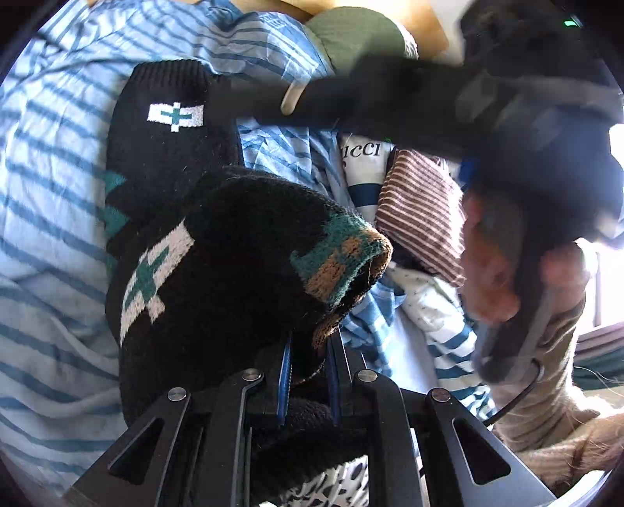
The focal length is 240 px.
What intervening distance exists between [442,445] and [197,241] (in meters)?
0.127

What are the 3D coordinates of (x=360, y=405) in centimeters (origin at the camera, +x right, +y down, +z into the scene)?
(1.6, 4.3, 6.4)

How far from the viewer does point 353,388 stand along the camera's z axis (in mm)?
70

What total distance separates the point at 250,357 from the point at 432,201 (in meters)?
0.402

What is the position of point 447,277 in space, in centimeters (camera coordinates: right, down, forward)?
(27.0, 2.1, 41.0)

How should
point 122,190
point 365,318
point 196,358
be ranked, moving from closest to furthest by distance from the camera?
1. point 196,358
2. point 122,190
3. point 365,318

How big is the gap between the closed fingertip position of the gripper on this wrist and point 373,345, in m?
0.280

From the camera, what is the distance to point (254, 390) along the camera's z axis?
0.224 ft

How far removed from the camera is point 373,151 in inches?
17.05

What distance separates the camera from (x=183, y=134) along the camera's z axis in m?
0.220

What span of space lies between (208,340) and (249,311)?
2.6cm

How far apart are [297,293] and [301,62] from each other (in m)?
0.433

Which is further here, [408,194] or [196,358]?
[408,194]

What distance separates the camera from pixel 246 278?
4.28 inches

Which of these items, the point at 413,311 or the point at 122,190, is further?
the point at 413,311

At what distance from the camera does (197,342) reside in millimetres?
104

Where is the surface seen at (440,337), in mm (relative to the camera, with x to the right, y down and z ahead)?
(298, 160, 467)

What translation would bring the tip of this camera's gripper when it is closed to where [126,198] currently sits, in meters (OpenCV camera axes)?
(-0.177, -0.101, 0.048)

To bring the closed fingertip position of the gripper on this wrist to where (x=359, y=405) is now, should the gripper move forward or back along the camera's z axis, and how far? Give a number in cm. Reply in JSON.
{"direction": "back", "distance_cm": 6.6}

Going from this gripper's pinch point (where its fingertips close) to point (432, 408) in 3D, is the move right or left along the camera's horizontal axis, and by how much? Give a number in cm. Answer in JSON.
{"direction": "right", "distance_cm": 3.7}

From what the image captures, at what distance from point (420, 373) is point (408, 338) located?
0.107m

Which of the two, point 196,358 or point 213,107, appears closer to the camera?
point 196,358

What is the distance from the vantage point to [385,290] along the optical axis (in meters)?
0.392

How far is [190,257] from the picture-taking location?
109mm

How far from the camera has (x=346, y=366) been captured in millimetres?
81

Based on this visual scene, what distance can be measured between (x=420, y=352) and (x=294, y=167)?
465 millimetres

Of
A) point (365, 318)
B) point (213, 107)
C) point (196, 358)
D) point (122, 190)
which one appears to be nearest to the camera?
point (196, 358)
